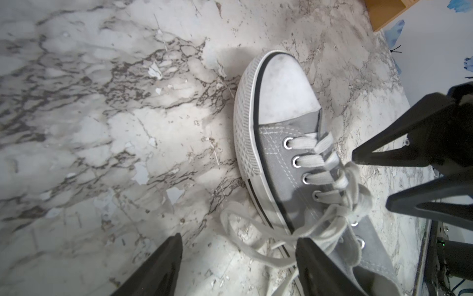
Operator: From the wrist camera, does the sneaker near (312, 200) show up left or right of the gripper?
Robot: right
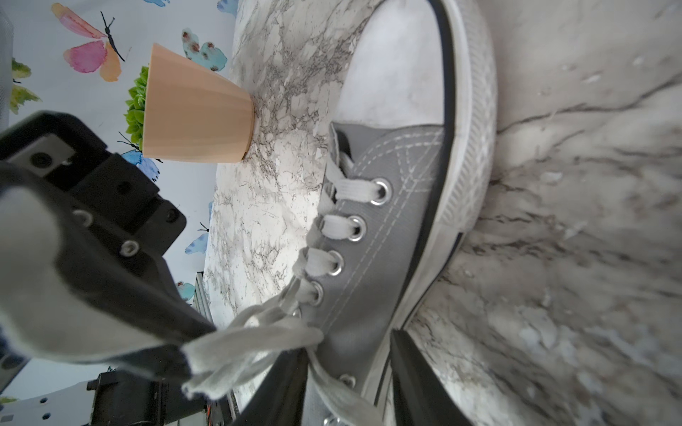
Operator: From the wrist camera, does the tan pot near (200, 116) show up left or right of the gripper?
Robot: left
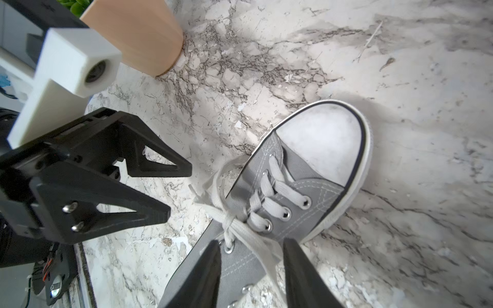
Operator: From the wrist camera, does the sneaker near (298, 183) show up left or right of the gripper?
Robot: right
